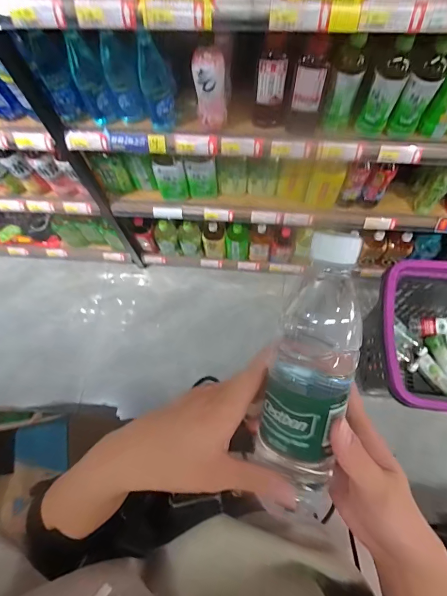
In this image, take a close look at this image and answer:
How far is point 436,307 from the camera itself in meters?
1.385

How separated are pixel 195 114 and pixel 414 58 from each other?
0.442 metres

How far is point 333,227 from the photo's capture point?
1264 mm

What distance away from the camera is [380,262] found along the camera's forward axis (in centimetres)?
141.4

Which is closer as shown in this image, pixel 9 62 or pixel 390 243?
pixel 9 62

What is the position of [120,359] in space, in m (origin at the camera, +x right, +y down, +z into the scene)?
(-0.452, 0.271, 1.560)

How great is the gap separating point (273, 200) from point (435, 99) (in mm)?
495

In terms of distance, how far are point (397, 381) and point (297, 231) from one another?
0.614m

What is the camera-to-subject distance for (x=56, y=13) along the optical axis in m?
0.569

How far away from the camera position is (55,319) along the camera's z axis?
1.512m

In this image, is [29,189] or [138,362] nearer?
[29,189]

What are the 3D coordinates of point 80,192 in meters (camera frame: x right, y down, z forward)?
(-0.436, -0.323, 1.082)

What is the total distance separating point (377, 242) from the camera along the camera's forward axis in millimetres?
1278

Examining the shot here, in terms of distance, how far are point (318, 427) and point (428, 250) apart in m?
1.288

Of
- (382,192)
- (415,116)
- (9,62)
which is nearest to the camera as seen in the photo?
(9,62)

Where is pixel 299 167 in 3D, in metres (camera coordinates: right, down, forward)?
(0.208, -0.356, 0.969)

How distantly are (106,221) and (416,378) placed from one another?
4.286 feet

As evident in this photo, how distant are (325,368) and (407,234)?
1172 mm

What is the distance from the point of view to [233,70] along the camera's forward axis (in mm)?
785

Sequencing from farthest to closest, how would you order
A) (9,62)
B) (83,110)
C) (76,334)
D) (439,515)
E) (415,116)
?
1. (76,334)
2. (439,515)
3. (83,110)
4. (415,116)
5. (9,62)

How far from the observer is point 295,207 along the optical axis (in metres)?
1.119

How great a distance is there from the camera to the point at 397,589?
0.907 feet

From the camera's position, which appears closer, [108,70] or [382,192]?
[108,70]
